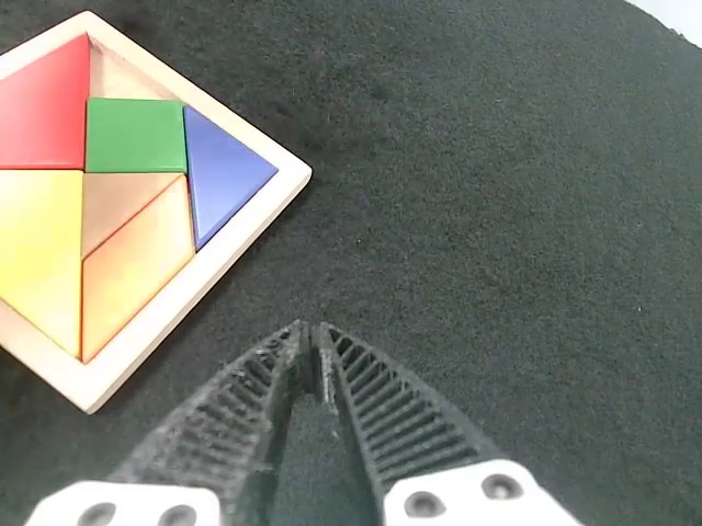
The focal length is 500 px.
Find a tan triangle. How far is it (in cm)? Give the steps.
Position in the image: (113, 196)
Edges: (95, 173), (132, 216)
Size in pixels = sqrt((132 - 95)^2 + (216 - 173)^2) = 57 px
Real size ≈ 2.2 cm
Depth = focal length * real size / size in pixels = 500 * 2.2 / 57 = 19.3 cm
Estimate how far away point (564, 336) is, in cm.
21.1
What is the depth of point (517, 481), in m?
0.081
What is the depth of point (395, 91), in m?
0.246
